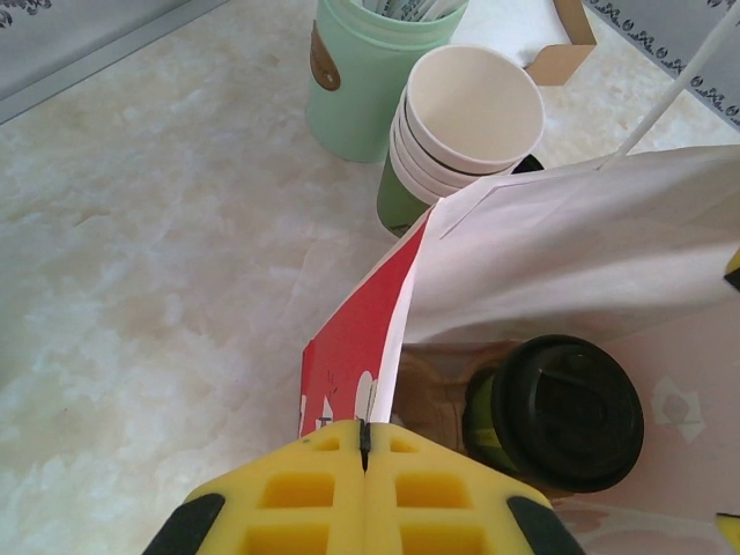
How wide do my fingers need to spread to hold the black lid at (567, 409) (inches)? About 3.3 in
How far off is the pale green holder at (368, 51) from whoever took this picture (inches)? About 12.1 in
Tell me the distance from the camera to the paper bag at (502, 274). Give it in inches. About 8.4 in
